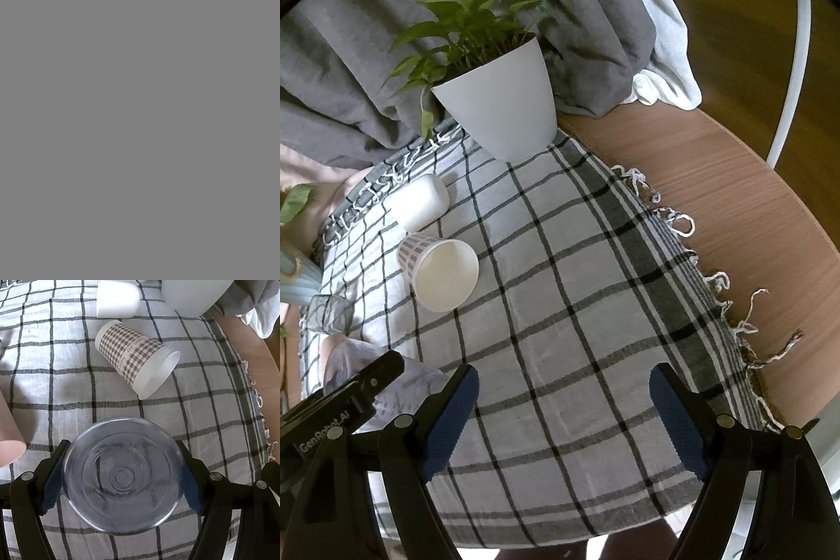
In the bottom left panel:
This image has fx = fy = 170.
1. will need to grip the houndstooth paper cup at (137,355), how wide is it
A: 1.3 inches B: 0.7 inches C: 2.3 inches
C: 2.3 inches
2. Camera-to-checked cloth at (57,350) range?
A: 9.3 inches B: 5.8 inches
A: 9.3 inches
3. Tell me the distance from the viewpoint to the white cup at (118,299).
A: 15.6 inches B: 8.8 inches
B: 8.8 inches
